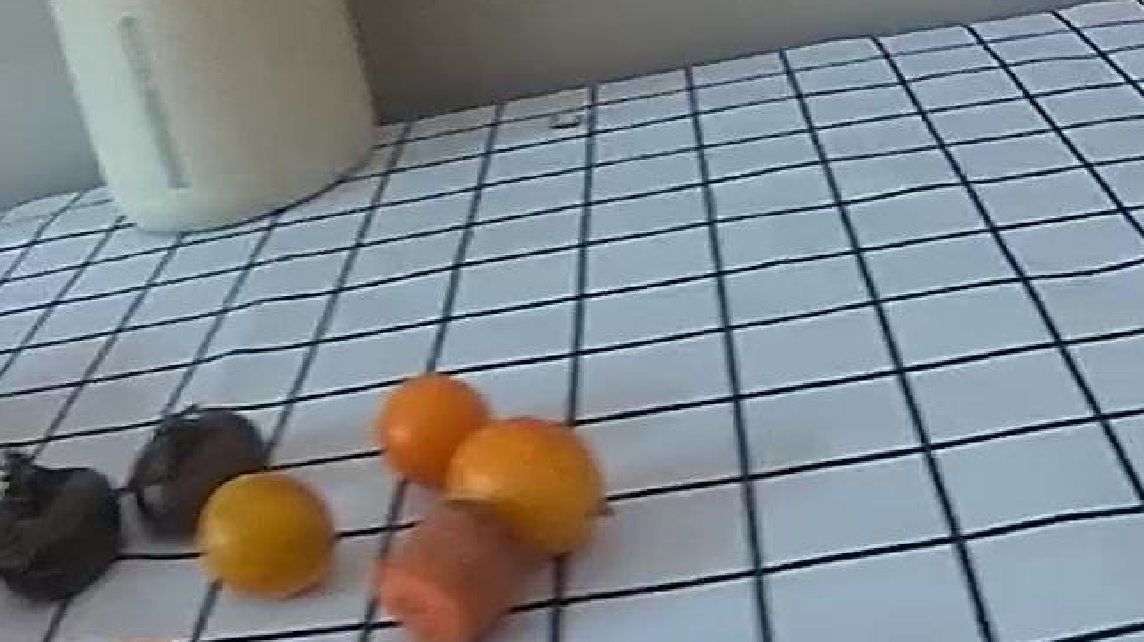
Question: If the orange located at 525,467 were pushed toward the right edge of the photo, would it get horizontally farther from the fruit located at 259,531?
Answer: Yes

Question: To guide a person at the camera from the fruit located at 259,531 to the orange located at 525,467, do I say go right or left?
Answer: Right

